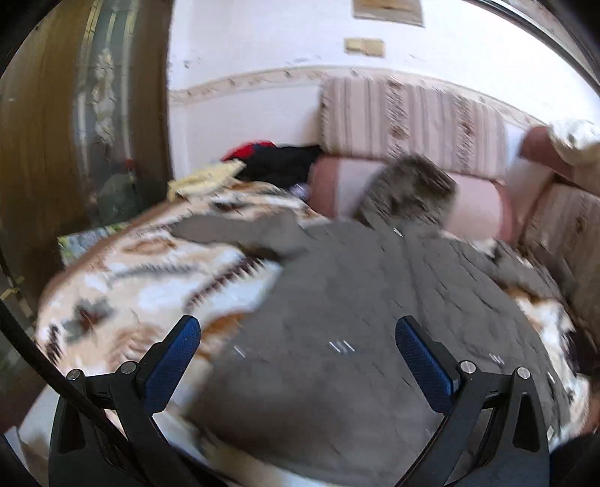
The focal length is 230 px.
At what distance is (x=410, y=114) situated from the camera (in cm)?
63.0

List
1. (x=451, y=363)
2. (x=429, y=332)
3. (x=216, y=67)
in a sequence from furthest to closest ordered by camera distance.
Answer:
(x=216, y=67)
(x=429, y=332)
(x=451, y=363)

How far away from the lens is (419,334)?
3.43 inches

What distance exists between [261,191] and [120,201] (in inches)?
29.30

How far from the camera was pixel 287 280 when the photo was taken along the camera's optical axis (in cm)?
39.5

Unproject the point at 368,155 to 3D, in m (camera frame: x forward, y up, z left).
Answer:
(0.720, 0.326, -0.238)

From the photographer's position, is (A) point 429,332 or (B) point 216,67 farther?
(B) point 216,67

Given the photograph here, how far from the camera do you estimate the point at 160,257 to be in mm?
485

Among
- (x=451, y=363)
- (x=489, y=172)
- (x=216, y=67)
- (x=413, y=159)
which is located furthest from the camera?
(x=216, y=67)

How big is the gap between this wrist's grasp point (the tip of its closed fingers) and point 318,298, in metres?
0.24

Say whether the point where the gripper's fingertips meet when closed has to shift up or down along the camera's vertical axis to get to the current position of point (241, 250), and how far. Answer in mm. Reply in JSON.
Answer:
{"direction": "up", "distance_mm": 36}

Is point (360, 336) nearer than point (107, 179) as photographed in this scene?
Yes

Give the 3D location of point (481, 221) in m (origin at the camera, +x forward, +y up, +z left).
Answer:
(0.615, 0.101, -0.635)

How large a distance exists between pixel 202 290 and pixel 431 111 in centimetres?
88.3

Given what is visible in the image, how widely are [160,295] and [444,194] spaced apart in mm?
767

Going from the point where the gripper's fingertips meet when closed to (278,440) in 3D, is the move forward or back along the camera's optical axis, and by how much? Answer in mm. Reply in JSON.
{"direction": "forward", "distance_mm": 39}

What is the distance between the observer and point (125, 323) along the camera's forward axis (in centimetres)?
30.0

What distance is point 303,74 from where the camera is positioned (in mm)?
809

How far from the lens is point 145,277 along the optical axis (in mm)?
415

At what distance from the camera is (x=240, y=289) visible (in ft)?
1.32

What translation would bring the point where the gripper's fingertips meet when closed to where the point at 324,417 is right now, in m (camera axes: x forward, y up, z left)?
(0.065, -0.141, -0.027)

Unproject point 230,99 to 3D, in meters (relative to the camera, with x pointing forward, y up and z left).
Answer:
(0.942, 0.761, 0.342)

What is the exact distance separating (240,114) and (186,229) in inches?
28.63

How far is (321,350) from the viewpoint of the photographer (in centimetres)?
27.8

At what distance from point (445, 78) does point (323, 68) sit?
0.54m

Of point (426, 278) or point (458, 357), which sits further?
point (426, 278)

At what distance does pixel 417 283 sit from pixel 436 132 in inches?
23.09
